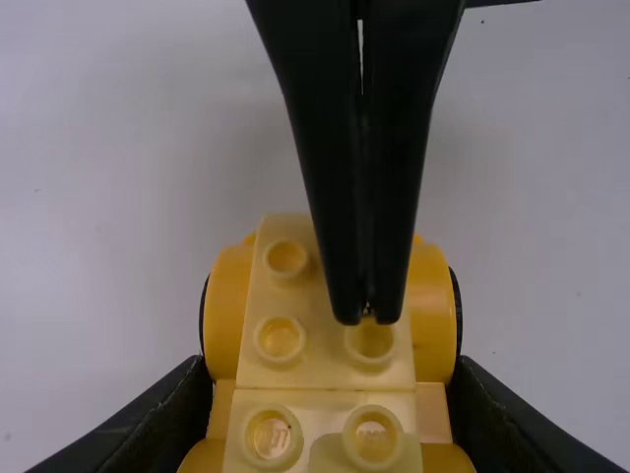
The lateral and vertical move bringing the gripper in line with the stud located at (373,340) is 8 mm right and 27 mm up.
